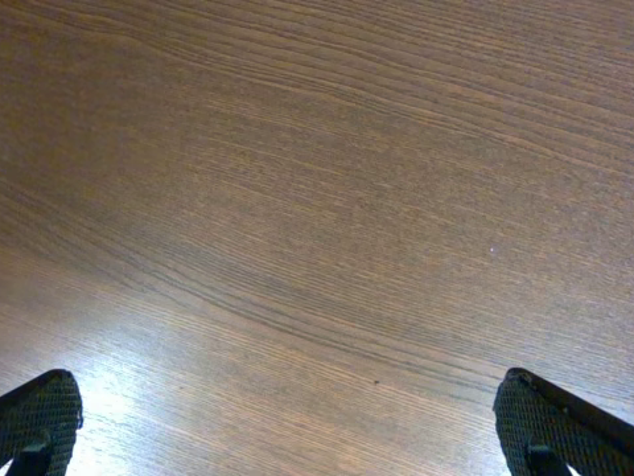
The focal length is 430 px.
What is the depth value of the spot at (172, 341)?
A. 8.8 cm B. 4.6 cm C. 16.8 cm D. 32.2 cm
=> D.
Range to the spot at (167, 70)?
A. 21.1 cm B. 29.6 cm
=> B.
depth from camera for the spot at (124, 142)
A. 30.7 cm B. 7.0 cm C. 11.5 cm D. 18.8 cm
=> A.
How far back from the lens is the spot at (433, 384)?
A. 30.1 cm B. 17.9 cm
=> A.
